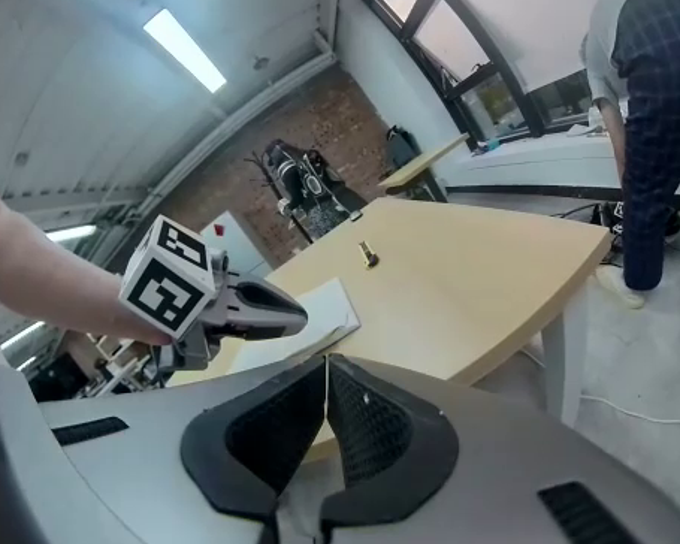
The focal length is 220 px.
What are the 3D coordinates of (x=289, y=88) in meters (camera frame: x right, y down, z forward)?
(-0.713, -2.654, 2.613)

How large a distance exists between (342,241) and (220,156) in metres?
3.288

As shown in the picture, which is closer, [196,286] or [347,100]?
[196,286]

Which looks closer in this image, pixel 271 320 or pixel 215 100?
pixel 271 320

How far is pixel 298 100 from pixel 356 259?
11.331 feet

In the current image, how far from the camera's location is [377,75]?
2248mm

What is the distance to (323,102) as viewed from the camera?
2.846 meters

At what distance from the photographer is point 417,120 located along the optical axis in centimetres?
229.7

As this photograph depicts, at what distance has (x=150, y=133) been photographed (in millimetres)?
1930

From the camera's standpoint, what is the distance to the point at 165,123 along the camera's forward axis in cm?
196.9

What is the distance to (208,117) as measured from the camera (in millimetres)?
2433

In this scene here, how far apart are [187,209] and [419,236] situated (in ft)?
12.735

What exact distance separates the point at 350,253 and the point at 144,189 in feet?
13.412

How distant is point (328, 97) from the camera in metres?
2.830

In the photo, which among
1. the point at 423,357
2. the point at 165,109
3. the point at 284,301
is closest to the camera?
the point at 423,357

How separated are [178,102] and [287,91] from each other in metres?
1.573

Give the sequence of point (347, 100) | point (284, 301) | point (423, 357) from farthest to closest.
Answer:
point (347, 100), point (284, 301), point (423, 357)

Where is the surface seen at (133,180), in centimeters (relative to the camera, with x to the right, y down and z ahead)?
(-306.2, -130.5, 241.7)

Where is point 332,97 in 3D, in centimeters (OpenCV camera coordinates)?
(-8.0, -262.5, 283.6)

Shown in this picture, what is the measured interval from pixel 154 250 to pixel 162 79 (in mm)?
2772

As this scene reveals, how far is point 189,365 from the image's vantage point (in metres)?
0.208

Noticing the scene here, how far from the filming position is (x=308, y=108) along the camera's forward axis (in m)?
2.853

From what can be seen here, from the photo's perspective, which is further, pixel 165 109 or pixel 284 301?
pixel 165 109
